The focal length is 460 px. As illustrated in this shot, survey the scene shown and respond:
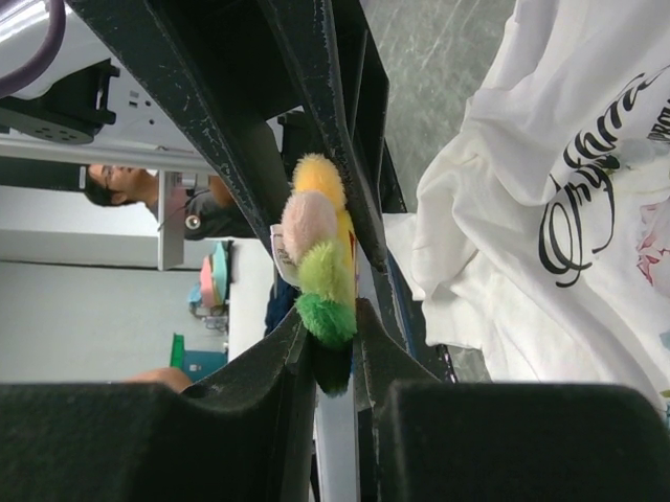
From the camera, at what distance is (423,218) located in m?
0.361

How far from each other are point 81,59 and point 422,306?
35.8 centimetres

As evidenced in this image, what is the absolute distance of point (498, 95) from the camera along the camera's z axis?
1.012 feet

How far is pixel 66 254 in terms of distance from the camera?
3.359 meters

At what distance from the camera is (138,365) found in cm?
300.0

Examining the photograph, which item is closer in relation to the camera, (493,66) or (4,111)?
(493,66)

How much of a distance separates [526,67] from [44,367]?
3354 mm

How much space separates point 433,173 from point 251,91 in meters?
0.216

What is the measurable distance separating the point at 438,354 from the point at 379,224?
30.6cm

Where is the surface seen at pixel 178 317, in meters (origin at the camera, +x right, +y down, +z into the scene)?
(-1.115, 0.474, 3.291)

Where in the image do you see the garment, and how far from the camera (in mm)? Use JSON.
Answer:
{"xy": [530, 261], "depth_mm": 272}

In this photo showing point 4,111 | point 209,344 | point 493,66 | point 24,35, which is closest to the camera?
point 24,35

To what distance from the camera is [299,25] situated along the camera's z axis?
0.388ft

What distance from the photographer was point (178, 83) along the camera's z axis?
126 millimetres

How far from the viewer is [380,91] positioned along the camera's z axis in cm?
17.1

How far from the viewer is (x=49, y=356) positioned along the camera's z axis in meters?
2.947

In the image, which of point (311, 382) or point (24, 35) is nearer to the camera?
point (311, 382)

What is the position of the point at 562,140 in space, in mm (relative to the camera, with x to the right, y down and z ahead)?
(134, -65, 260)
